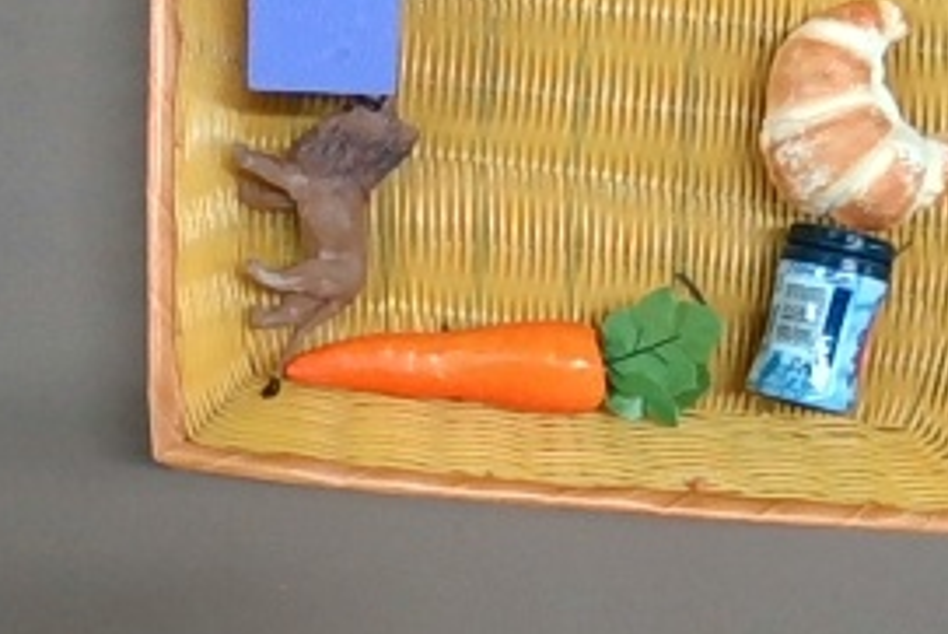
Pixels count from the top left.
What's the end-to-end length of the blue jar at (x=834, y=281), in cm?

7.8 cm

